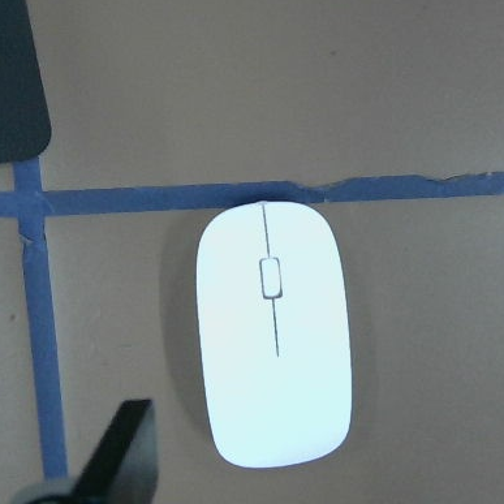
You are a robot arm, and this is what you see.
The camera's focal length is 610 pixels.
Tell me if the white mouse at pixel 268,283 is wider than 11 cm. No
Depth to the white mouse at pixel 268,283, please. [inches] 9.1
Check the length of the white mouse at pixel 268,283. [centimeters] 11.0
